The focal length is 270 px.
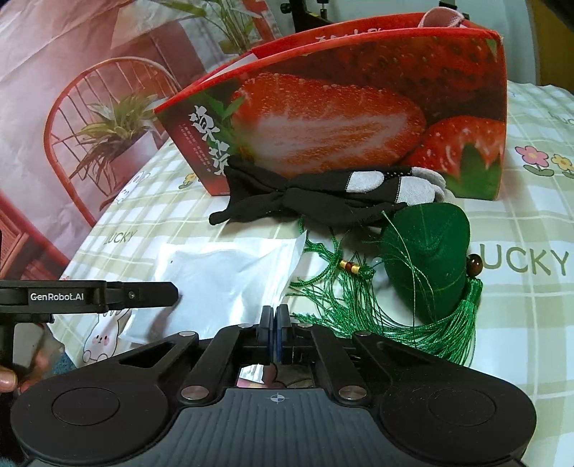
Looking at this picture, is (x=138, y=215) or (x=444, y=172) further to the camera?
(x=138, y=215)

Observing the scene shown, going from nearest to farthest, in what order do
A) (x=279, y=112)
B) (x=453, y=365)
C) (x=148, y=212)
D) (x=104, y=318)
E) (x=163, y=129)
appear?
(x=453, y=365) < (x=279, y=112) < (x=104, y=318) < (x=148, y=212) < (x=163, y=129)

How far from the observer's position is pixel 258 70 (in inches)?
6.29

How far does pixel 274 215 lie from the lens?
0.244 m

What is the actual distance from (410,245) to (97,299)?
0.568 feet

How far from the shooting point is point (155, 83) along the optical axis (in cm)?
56.9

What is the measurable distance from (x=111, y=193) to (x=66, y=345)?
17.68 inches

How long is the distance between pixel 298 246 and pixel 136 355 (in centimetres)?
14.4

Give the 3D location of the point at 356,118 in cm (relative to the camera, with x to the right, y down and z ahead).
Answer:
(5.6, -9.1, 16.2)

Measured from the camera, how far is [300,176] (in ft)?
0.696

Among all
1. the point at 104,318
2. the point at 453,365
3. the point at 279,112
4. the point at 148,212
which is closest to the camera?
the point at 453,365

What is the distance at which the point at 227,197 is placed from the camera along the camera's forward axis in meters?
0.302

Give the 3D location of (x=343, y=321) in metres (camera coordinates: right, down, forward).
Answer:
(0.041, 0.042, 0.153)

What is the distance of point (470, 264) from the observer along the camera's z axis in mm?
115

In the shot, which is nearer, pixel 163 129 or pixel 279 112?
pixel 279 112

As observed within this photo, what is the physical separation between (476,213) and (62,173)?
74.4cm

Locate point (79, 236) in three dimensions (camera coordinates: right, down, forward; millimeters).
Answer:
(-493, -38, 543)

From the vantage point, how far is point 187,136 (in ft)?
0.808

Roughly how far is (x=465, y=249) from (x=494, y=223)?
75 millimetres

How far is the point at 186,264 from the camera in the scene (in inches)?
8.67

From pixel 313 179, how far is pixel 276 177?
36mm

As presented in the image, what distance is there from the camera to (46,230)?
1.544 ft

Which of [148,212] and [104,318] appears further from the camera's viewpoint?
[148,212]
